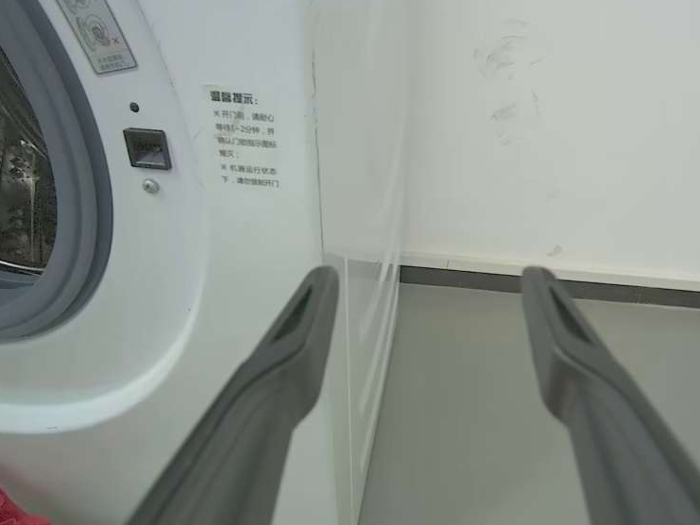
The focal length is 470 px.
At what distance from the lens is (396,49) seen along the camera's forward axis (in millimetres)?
499

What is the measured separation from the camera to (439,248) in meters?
0.949

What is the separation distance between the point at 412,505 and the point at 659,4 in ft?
2.655

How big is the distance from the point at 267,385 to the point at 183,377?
0.941ft

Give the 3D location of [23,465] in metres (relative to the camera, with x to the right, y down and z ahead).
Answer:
(-0.293, 0.183, 0.461)

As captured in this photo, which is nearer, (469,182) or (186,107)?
(186,107)

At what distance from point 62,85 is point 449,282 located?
81.8 centimetres

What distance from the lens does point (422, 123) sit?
0.827 meters

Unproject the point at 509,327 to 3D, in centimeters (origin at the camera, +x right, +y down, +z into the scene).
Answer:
(30.6, 12.5, 86.8)

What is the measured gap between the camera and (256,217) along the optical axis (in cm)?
26.3

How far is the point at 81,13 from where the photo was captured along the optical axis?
0.245 meters

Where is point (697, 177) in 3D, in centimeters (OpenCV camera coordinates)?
(62.0, -15.2, 74.6)

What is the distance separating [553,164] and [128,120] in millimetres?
727

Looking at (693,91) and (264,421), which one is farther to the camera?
(693,91)

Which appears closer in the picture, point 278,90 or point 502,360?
point 278,90

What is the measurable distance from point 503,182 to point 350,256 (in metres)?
0.591

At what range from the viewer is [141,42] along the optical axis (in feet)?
0.805

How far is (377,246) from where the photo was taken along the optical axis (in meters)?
0.512

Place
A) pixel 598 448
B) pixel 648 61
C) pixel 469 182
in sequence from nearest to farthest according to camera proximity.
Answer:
pixel 598 448 → pixel 648 61 → pixel 469 182

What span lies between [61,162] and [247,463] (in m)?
0.279

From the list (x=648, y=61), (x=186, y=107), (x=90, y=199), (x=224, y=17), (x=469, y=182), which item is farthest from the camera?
(x=469, y=182)

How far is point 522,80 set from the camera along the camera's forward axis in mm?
745

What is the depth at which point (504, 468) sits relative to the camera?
2.047 ft
